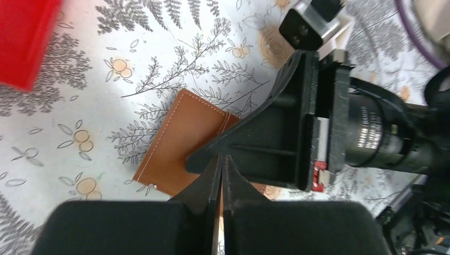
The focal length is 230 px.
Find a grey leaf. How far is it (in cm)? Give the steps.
Location: (65, 128)
Edges: (58, 124), (72, 134)
Size in pixels = √((72 - 58)² + (134 - 124)²) = 17 px
Real size ≈ 1.2 cm
Depth = focal length × real size / size in pixels = 230 × 1.2 / 17 = 16.2 cm
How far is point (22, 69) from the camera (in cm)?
12.7
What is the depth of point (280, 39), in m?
0.238
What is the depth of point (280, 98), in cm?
16.3
